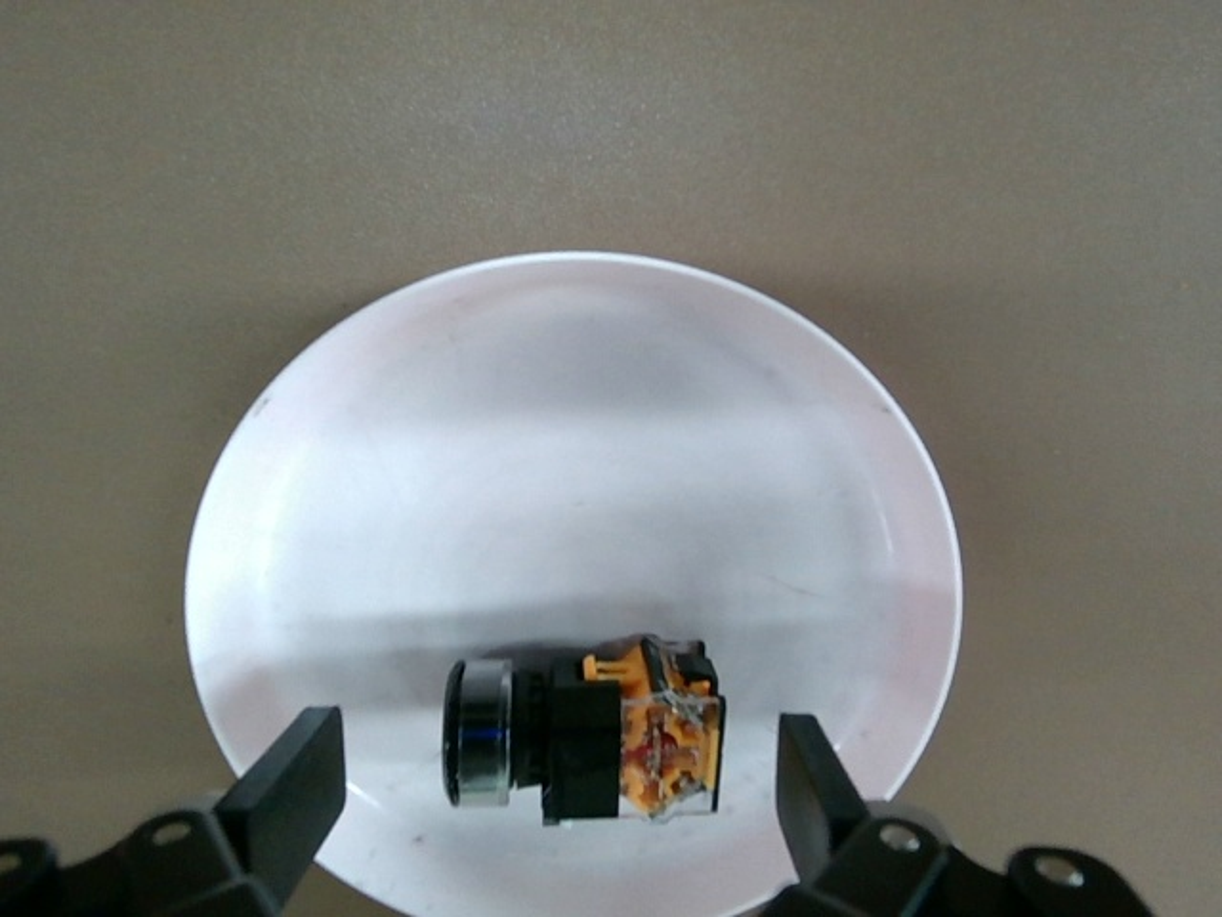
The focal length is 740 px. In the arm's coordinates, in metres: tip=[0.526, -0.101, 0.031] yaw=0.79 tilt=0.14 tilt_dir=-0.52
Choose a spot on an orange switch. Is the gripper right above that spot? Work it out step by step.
Orange switch: at (583, 738)
Spot straight below the gripper: (567, 704)
Offset right in the picture ~ 0.003 m
Offset up in the picture ~ -0.008 m
Picture right, in the arm's axes = (cos(yaw), sin(yaw)) = (cos(0.79), sin(0.79)) = (0.704, 0.710)
Picture up, in the arm's axes = (-sin(yaw), cos(yaw)) = (-0.710, 0.704)
Move = offset right * picture right + offset up * picture up = 0.003 * (0.704, 0.710) + (-0.008) * (-0.710, 0.704) = (0.008, -0.004) m
New position = tip + move = (0.526, -0.101) + (0.008, -0.004) = (0.534, -0.105) m
Distance to move = sqrt(0.008**2 + (-0.004)**2) = 0.009 m
Lined up (within 0.02 m)? 0.009 < 0.02, so yes
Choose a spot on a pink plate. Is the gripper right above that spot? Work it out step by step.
Pink plate: at (575, 438)
Spot straight below the gripper: (567, 704)
Offset right in the picture ~ 0.003 m
Offset up in the picture ~ 0.058 m
Picture right, in the arm's axes = (cos(yaw), sin(yaw)) = (cos(0.79), sin(0.79)) = (0.704, 0.710)
Picture up, in the arm's axes = (-sin(yaw), cos(yaw)) = (-0.710, 0.704)
Move = offset right * picture right + offset up * picture up = 0.003 * (0.704, 0.710) + 0.058 * (-0.710, 0.704) = (-0.039, 0.043) m
New position = tip + move = (0.526, -0.101) + (-0.039, 0.043) = (0.487, -0.058) m
Distance to move = sqrt((-0.039)**2 + 0.043**2) = 0.058 m
Lined up (within 0.02 m)? 0.058 >= 0.02, so no
